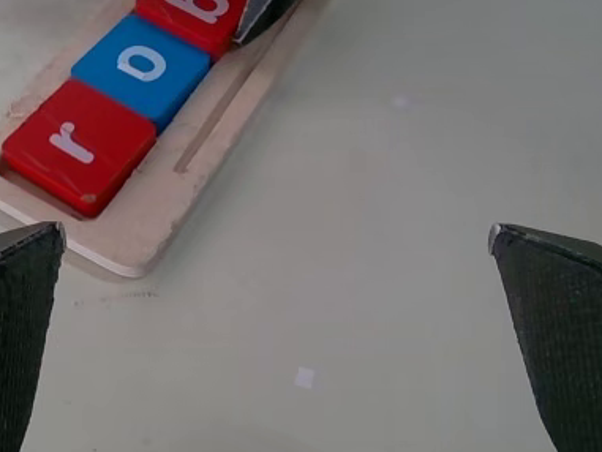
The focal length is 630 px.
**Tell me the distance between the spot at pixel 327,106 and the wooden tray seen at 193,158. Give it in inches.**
That's roughly 1.9 in.

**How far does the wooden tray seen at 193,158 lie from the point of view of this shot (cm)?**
17.1 cm from the camera.

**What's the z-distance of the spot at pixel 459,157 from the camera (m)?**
I'd estimate 0.195 m.

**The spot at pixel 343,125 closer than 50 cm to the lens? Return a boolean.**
true

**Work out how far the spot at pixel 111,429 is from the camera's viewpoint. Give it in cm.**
The spot at pixel 111,429 sits about 13.5 cm away.

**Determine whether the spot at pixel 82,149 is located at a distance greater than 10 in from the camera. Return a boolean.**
false

